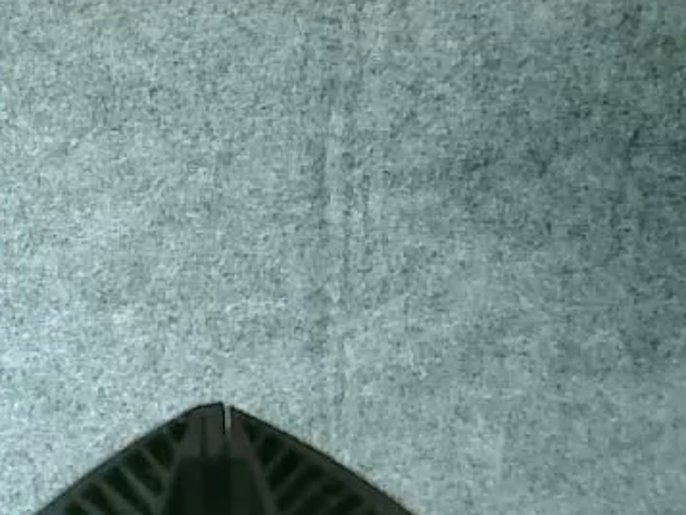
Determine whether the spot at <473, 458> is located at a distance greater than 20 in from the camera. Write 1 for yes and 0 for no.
0
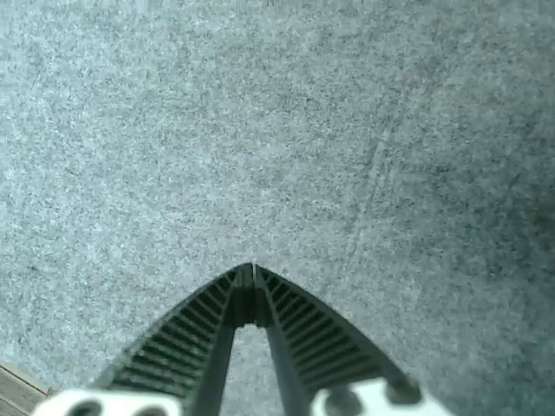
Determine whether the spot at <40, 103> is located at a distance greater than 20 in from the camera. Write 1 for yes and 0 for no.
0
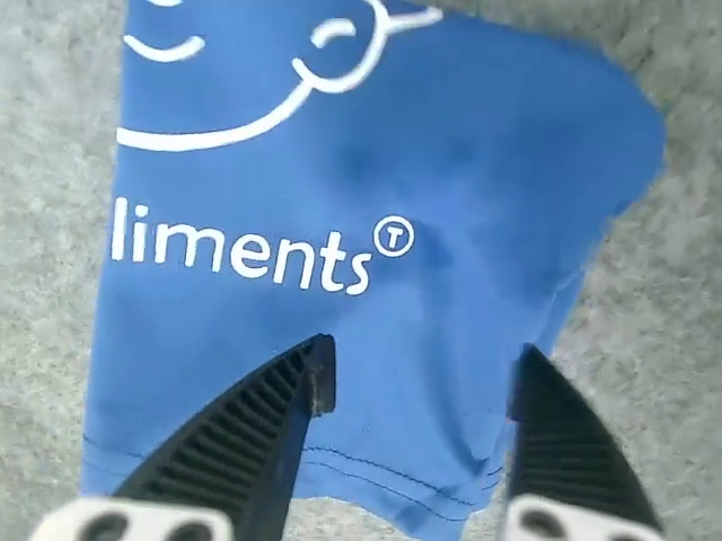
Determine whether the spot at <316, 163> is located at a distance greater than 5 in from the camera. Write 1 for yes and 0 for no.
1
